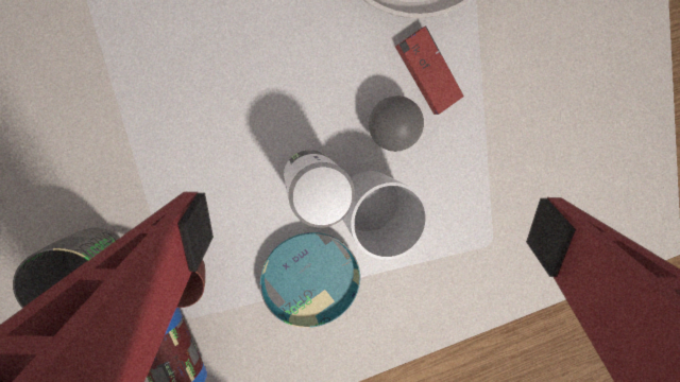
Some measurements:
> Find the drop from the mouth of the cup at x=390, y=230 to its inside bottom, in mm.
87 mm.
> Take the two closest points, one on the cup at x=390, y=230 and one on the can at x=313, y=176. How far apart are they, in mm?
12 mm.
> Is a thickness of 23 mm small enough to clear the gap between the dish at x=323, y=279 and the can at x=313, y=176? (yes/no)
Yes.
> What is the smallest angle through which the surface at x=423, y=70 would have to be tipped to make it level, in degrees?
0 deg.
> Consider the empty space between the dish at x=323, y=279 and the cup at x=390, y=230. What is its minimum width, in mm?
18 mm.
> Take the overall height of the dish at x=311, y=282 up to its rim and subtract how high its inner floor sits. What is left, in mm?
17 mm.
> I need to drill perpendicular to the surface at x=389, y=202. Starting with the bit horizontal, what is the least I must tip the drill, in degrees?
90 deg.
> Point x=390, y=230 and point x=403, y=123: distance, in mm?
147 mm.
